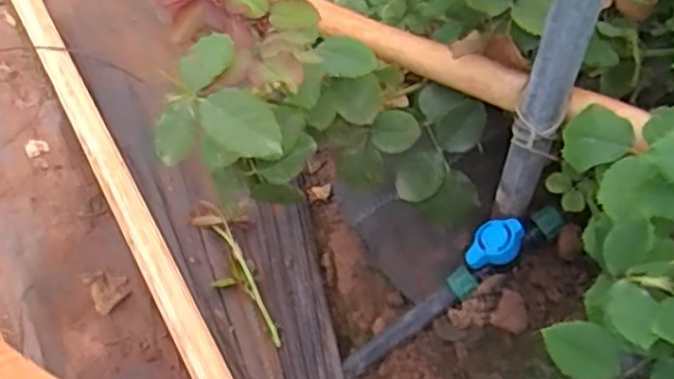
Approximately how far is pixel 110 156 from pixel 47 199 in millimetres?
82

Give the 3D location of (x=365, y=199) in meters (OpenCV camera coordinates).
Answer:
(0.025, 0.009, 0.588)

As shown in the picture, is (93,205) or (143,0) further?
(143,0)

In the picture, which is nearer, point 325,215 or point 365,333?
point 365,333

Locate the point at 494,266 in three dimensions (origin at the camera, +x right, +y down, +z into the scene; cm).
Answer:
(12.0, 5.9, 51.5)

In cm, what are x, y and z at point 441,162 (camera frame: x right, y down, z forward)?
(7.7, -2.0, 49.7)

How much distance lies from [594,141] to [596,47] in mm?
111

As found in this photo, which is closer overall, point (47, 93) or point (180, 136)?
point (180, 136)

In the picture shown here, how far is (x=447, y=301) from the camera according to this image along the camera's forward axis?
1.693 feet

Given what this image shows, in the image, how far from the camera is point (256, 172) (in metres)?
0.415

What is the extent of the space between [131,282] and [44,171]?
165mm

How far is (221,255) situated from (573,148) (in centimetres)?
35.8

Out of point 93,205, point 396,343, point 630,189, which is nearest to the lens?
point 630,189

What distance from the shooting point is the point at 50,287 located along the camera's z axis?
24.79 inches

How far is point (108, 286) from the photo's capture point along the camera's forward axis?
628 mm

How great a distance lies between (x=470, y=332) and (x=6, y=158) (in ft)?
1.635

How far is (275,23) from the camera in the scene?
1.229ft

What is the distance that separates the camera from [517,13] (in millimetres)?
414

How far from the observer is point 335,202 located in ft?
1.989

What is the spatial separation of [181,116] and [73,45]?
0.486 meters

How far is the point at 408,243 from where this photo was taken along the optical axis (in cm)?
56.1

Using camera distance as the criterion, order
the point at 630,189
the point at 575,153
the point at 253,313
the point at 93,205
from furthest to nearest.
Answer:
1. the point at 93,205
2. the point at 253,313
3. the point at 575,153
4. the point at 630,189

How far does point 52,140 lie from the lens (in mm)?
711
